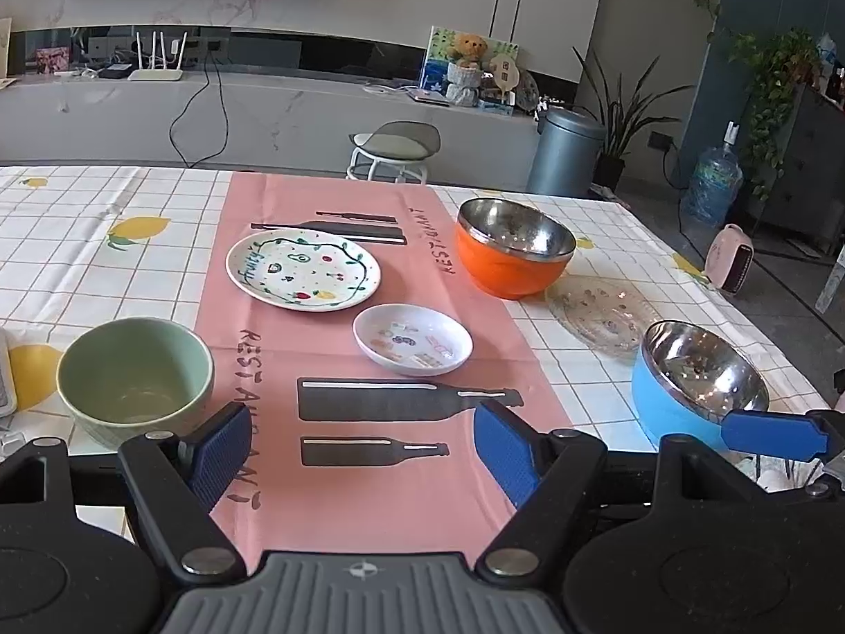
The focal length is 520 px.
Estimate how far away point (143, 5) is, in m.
1.68
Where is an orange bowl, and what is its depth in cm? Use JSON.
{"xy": [515, 251], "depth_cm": 47.0}
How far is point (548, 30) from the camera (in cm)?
193.8
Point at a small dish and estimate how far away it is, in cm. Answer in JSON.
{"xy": [407, 339], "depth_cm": 44.1}
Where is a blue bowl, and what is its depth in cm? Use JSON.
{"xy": [692, 380], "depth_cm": 36.4}
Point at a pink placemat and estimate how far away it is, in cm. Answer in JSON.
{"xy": [303, 376], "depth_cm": 39.0}
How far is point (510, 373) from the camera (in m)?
0.43
